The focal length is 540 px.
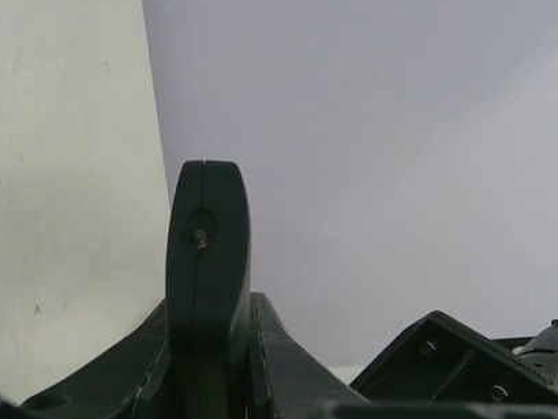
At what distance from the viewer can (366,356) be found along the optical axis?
0.85 metres

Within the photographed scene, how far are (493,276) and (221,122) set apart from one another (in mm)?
469

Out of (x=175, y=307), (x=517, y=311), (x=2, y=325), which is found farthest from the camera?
(x=517, y=311)

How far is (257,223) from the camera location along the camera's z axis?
0.83 meters

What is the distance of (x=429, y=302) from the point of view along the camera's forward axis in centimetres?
83.2

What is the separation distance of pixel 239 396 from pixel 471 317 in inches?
31.43

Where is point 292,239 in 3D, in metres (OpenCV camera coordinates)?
(0.020, 0.047, 0.830)

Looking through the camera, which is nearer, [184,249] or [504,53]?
[184,249]

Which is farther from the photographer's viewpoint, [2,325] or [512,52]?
[512,52]

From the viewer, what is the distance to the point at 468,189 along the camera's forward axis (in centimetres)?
80.8

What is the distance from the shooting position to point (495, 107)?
2.599 feet

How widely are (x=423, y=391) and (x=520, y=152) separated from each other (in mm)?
678

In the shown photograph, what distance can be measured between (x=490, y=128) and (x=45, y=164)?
61.8cm

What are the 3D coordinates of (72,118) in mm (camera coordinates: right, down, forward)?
(-195, -87, 500)

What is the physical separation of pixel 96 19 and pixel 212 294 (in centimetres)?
58.3

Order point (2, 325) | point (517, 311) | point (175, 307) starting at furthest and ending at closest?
point (517, 311)
point (2, 325)
point (175, 307)

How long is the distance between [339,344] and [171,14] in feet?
1.86

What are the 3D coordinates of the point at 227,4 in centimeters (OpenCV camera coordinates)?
(-7.6, -29.8, 79.3)

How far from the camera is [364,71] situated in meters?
0.79

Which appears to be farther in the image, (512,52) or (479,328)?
(479,328)

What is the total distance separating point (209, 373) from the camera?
0.09m

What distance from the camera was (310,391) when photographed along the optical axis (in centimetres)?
7.9

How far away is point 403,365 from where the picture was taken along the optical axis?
21.4cm
